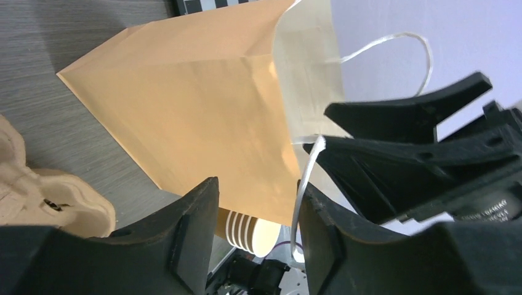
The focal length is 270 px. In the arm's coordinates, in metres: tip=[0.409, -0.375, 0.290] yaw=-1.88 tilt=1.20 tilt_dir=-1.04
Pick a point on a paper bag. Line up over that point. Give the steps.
Paper bag: at (211, 84)
Going straight down, the gripper lands at: (44, 152)
Offset right in the picture ≈ 0.029 m
Offset up in the picture ≈ 0.061 m
Picture right, in the arm's axes = (cos(yaw), sin(yaw)) = (cos(-1.88), sin(-1.88)) = (-0.304, -0.953)
Picture up, in the arm's axes = (-sin(yaw), cos(yaw)) = (0.953, -0.304)
Move = offset right * picture right + offset up * picture up = 0.029 * (-0.304, -0.953) + 0.061 * (0.953, -0.304) = (0.049, -0.046) m
New position = tip + move = (0.409, -0.375) + (0.049, -0.046) = (0.458, -0.421) m
Length of the move = sqrt(0.049^2 + (-0.046)^2) = 0.067 m
Lined up before moving (within 0.02 m)? 0.067 >= 0.02, so no
